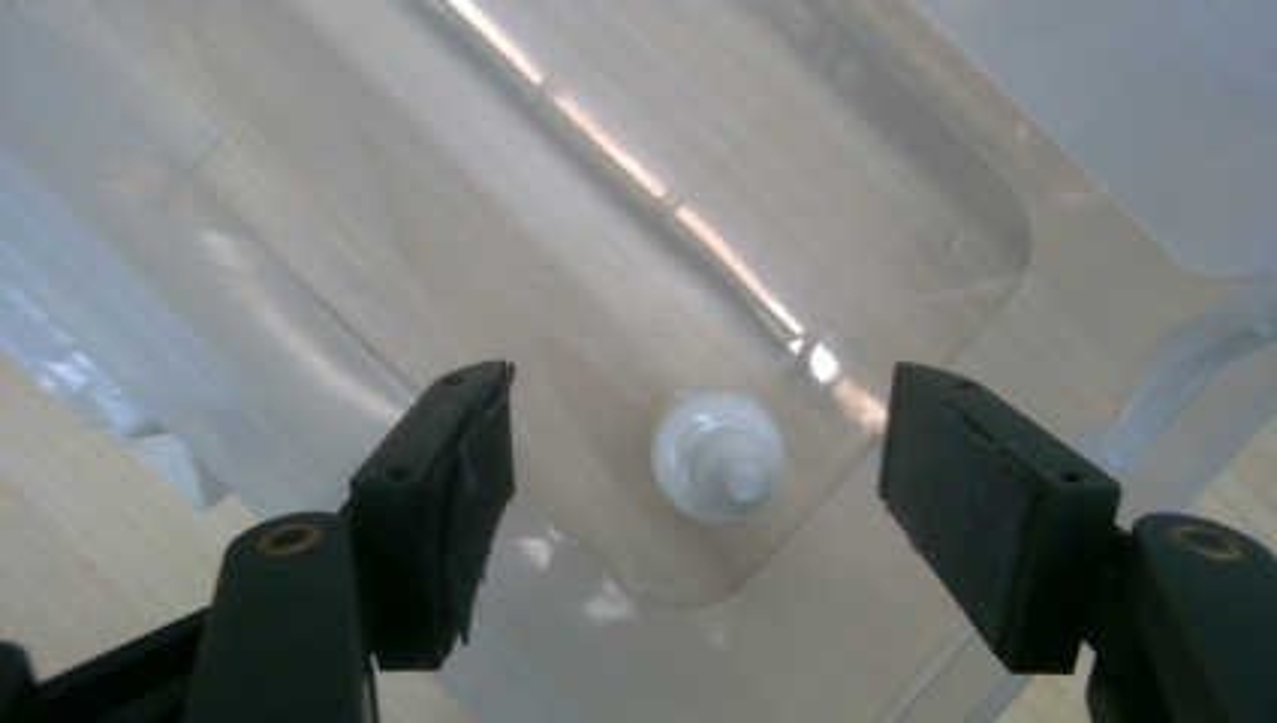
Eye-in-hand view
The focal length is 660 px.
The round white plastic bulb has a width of four centimetres.
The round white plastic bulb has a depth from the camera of twenty centimetres.
